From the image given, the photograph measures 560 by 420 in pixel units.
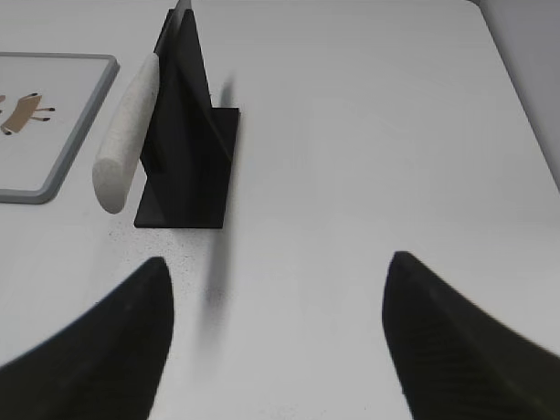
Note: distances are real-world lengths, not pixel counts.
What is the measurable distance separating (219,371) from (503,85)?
42.9 centimetres

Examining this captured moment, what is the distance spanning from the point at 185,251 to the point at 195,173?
0.074 metres

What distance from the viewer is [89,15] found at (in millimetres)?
613

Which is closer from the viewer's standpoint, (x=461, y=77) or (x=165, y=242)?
(x=165, y=242)

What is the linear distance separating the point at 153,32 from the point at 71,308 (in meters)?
0.386

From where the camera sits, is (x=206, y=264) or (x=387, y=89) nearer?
(x=206, y=264)

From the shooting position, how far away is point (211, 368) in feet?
1.071

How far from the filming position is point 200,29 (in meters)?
0.593

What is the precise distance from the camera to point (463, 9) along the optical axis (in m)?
0.601

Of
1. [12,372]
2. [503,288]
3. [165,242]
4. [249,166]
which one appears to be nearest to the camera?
[12,372]

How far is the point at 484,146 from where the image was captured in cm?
44.7

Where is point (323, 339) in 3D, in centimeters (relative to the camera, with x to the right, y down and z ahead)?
(3.3, 9.6, 33.6)

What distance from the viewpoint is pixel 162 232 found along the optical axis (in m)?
0.398

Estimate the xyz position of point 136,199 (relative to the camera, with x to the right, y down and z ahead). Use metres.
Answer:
(-0.134, -0.010, 0.421)

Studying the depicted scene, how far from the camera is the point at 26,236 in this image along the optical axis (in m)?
0.400

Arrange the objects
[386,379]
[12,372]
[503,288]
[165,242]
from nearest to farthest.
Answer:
1. [12,372]
2. [386,379]
3. [503,288]
4. [165,242]

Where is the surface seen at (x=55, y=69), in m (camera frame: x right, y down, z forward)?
(-0.267, -0.167, 0.535)

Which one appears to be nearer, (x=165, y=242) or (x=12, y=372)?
(x=12, y=372)

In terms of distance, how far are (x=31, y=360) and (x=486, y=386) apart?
7.2cm

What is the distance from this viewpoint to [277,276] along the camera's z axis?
36.8 cm

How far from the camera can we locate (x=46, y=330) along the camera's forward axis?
1.142ft

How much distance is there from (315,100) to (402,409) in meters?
0.321

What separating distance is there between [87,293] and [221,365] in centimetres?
12.6
